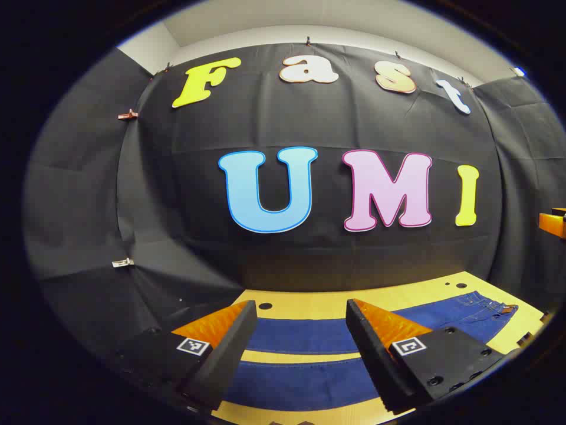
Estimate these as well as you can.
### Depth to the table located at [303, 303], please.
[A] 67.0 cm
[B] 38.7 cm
A

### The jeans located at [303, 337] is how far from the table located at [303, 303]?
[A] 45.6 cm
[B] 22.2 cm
B

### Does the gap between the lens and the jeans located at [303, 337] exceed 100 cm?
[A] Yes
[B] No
B

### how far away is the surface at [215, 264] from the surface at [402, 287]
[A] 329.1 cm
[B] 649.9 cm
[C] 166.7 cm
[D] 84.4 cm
D

